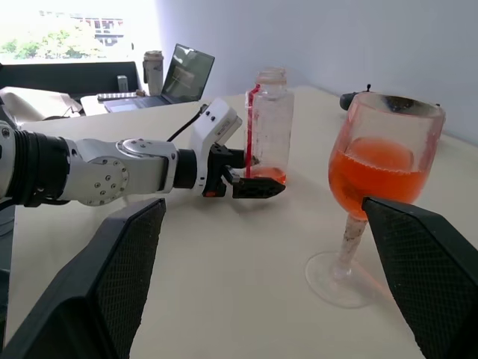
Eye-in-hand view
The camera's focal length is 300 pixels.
Prompt: What's the overall length of the bottle near column 269, row 101? Give it in inches.
Response: 5.2 inches.

Prompt: Need the closer of the bottle near column 269, row 101 and the drink near column 374, row 166 to the camera.
Response: The drink.

Prompt: Quick one: is the bottle near column 269, row 101 under 1 inch wide?
Response: No.

